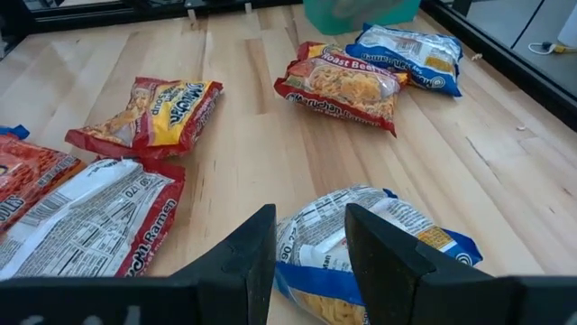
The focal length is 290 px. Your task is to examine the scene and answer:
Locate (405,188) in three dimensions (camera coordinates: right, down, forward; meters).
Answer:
(0.105, 0.021, 0.258)

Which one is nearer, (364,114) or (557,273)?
(557,273)

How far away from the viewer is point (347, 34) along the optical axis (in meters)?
0.476

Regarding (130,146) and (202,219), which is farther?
(130,146)

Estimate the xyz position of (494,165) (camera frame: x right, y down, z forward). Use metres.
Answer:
(0.194, 0.001, 0.271)

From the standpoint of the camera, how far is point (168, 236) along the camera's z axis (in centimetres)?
23.7

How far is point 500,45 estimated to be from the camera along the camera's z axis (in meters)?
0.382

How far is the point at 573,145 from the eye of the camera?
283 mm

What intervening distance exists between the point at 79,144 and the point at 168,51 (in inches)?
10.02

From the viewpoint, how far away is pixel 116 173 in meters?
0.231

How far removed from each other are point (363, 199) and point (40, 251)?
8.37 inches

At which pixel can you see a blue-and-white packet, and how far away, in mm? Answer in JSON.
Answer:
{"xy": [320, 240], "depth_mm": 182}

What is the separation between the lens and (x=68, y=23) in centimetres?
53.6

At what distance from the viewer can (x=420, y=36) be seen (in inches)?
14.69

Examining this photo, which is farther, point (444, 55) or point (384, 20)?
point (384, 20)

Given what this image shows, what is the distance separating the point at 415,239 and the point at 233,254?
4.7 cm

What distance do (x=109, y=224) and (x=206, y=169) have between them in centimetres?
10.1

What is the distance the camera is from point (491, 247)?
217 mm
